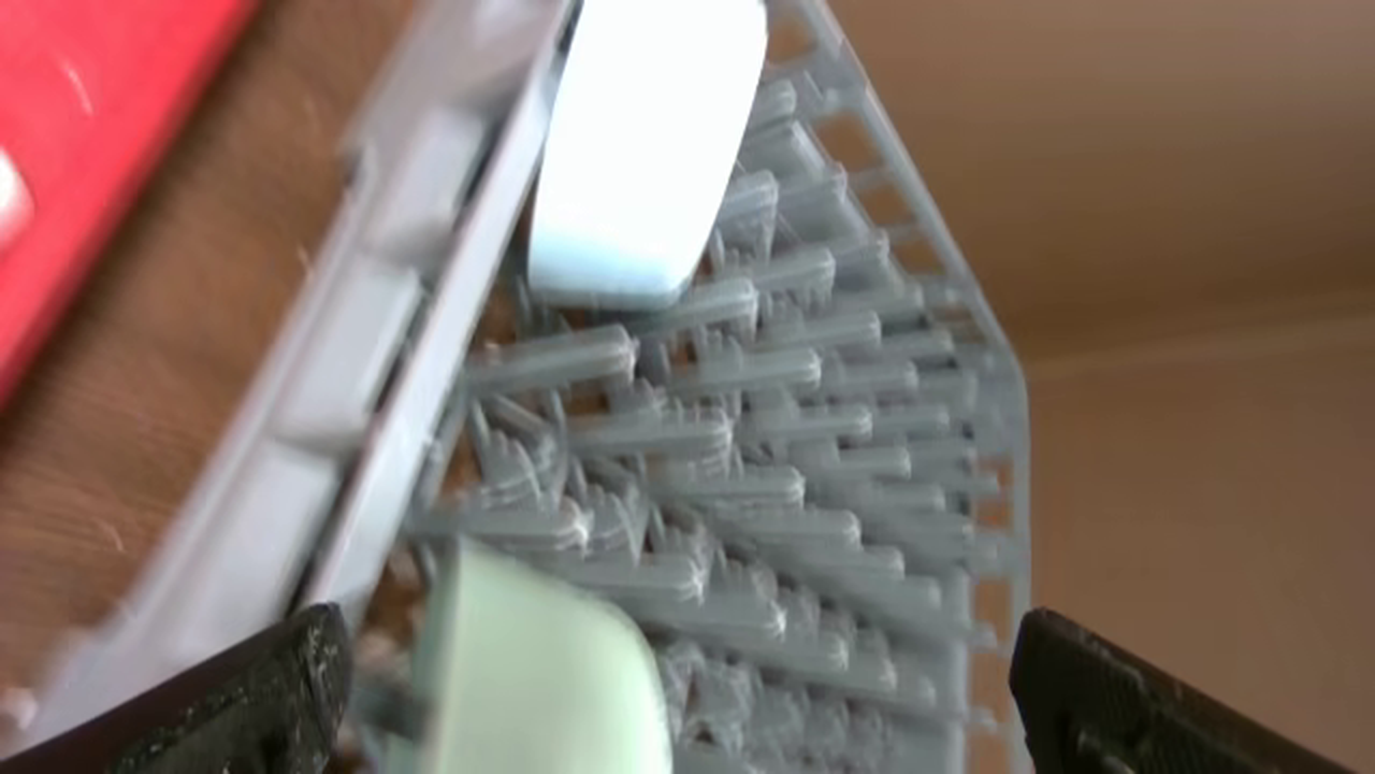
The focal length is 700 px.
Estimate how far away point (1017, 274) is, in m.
0.636
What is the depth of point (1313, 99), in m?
0.429
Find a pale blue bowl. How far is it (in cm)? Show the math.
Position in the image: (643, 140)
Edges: (548, 125), (731, 171)
Span in the image = sqrt((731 - 548)^2 + (171 - 125)^2) = 189 px
Real span: about 5.0 cm
Distance from the camera = focal length * real span / span in the image = 700 * 5.0 / 189 = 18.5 cm
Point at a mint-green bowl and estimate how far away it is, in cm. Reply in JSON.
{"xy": [538, 667], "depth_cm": 13.3}
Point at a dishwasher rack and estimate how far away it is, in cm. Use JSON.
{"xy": [836, 431], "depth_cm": 42.0}
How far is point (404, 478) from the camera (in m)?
0.133
